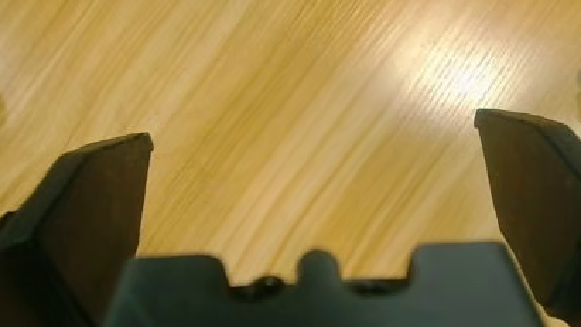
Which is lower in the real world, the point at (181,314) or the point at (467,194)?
The point at (467,194) is lower.
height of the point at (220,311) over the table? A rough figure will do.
Its height is 24 centimeters.
